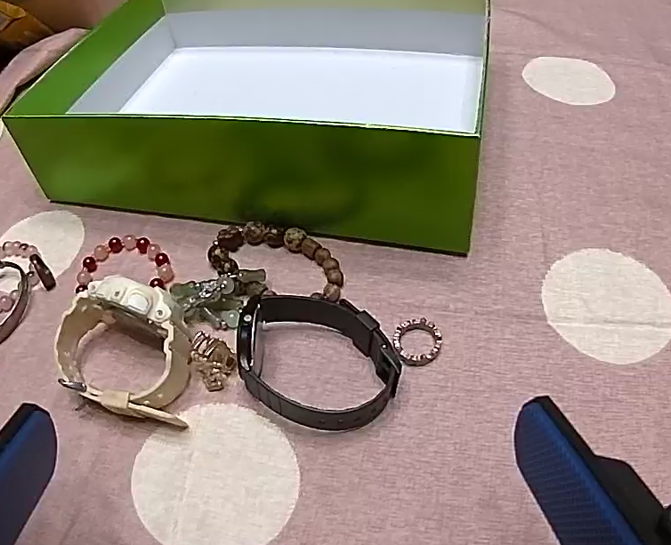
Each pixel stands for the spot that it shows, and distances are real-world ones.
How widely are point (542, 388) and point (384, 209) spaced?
4.37 inches

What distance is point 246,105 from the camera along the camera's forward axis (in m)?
0.38

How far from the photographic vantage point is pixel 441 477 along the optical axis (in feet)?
0.67

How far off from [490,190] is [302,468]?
18.4 centimetres

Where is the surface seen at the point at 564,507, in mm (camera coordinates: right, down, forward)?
(44, 44, 90)

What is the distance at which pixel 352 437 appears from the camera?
0.716ft

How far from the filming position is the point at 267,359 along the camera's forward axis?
245 millimetres

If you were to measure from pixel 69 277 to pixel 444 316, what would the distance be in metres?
0.21

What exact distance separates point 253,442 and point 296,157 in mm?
128

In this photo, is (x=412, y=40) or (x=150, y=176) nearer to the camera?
(x=150, y=176)

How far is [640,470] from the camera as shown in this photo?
0.627 feet

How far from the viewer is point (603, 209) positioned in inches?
11.15

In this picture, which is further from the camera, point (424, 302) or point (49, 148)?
point (49, 148)

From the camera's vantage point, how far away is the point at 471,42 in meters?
0.38

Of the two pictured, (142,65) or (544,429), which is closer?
(544,429)

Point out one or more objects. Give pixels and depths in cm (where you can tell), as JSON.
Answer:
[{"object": "cream watch", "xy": [124, 348], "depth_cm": 25.5}, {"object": "black watch", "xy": [319, 361], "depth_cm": 24.3}, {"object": "small sparkly ring", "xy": [419, 340]}, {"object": "empty green box", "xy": [244, 179], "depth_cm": 26.8}]

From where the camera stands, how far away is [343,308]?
0.24 metres

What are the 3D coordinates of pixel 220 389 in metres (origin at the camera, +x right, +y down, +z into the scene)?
(-0.051, 0.053, 0.237)
